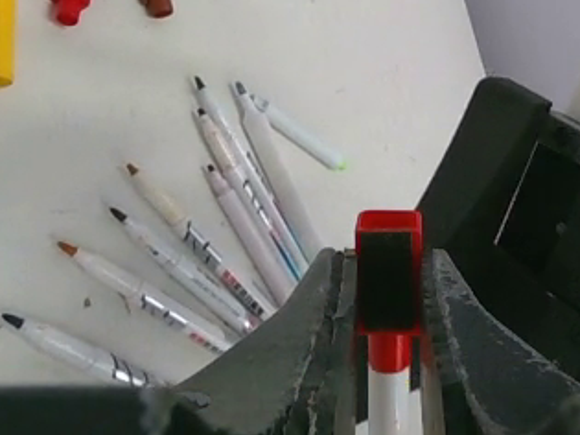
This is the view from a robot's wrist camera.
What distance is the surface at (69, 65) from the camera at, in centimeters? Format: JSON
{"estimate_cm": 31.1}
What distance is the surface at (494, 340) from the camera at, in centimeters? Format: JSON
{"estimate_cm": 9.4}
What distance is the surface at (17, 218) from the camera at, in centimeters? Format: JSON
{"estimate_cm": 27.6}
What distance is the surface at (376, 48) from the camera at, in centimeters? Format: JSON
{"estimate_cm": 53.4}
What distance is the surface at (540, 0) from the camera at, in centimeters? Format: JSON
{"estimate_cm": 70.5}
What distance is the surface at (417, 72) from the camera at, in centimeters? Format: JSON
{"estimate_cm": 57.9}
